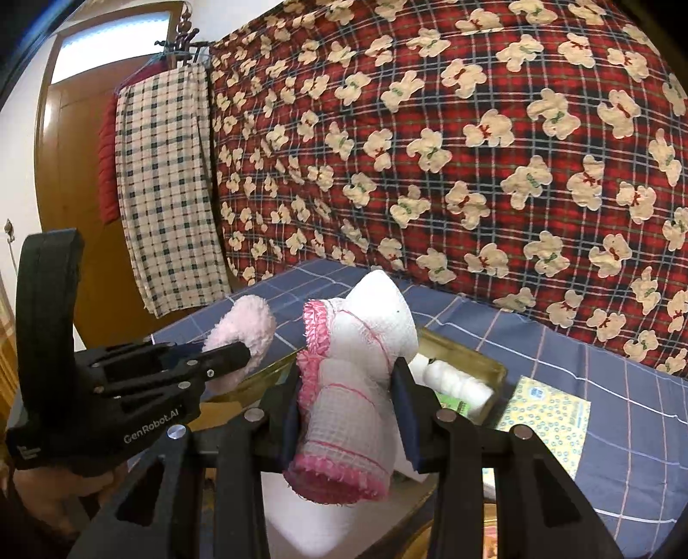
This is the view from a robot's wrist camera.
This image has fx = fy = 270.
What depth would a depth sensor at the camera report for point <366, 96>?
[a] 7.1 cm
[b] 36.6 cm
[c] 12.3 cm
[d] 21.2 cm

[b]

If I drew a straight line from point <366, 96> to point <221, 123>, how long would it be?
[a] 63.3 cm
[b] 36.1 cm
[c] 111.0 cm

[a]

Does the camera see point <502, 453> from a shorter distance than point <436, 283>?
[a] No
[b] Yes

[b]

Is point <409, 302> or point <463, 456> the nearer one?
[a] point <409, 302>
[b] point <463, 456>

[b]

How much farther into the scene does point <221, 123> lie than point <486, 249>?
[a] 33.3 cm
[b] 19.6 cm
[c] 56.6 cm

[a]

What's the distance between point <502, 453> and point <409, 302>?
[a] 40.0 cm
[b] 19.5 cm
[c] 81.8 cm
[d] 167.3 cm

[a]

